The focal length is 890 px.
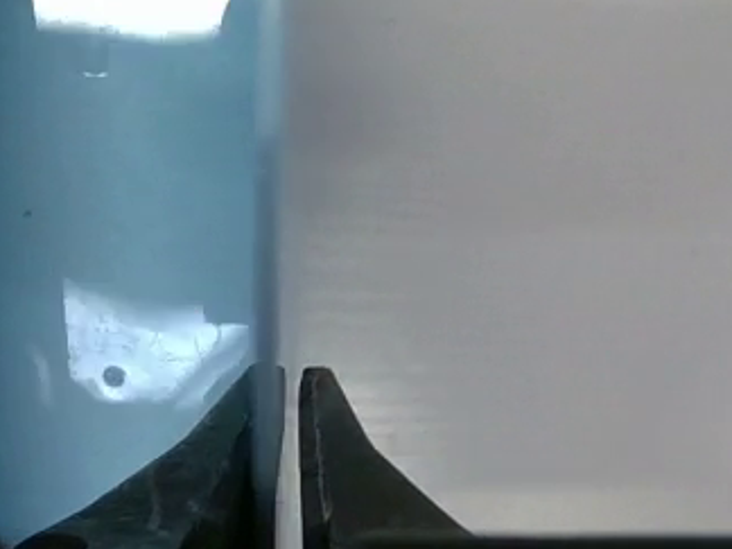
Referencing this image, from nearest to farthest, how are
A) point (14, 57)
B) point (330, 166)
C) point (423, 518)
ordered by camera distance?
point (423, 518)
point (14, 57)
point (330, 166)

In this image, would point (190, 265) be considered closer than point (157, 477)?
No

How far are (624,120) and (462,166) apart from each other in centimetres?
3.4

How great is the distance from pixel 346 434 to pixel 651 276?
107 millimetres

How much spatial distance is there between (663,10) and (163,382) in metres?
0.121

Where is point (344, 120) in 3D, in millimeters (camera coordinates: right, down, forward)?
(-4, -29, 171)

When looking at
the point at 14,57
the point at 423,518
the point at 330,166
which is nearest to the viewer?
the point at 423,518

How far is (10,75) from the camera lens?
0.484ft

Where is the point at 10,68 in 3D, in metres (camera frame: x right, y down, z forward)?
(-0.060, -0.035, 0.147)

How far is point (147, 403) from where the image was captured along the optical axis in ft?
0.569

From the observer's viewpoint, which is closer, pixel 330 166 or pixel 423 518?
pixel 423 518

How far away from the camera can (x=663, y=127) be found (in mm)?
181

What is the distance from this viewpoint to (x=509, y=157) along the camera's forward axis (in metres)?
0.178

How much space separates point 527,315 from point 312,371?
0.068 m

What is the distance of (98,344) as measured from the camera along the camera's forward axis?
16.7 centimetres

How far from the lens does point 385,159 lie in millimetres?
174

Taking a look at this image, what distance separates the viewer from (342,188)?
0.175m

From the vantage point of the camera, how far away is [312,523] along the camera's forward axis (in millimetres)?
83

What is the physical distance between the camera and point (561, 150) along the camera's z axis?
7.05 inches

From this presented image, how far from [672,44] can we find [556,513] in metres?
0.108

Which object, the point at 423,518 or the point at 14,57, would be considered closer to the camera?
the point at 423,518

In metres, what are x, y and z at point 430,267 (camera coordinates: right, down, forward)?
(0.013, -0.001, 0.184)

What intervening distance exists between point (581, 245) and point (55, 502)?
12.2 cm
